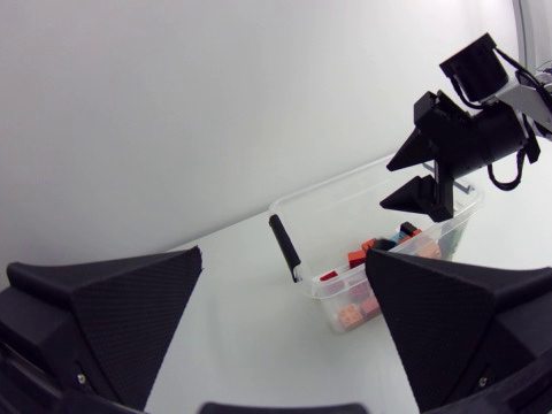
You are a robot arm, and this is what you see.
Where along the depth axis is the surface at (395, 238), counting from the camera? Answer: Roughly 472 millimetres.
Where along the depth axis is the surface at (277, 146), counting from the camera? Answer: Roughly 640 millimetres.
Where along the depth axis is the surface at (108, 137), counting from the camera? Answer: Roughly 500 millimetres.
Where along the depth axis is the surface at (230, 243), counting from the camera? Answer: Roughly 640 millimetres.
Where along the depth axis is the surface at (267, 316), counting from the camera? Answer: Roughly 440 millimetres.
Where along the depth axis is the surface at (243, 192), counting from the camera? Answer: Roughly 677 millimetres.
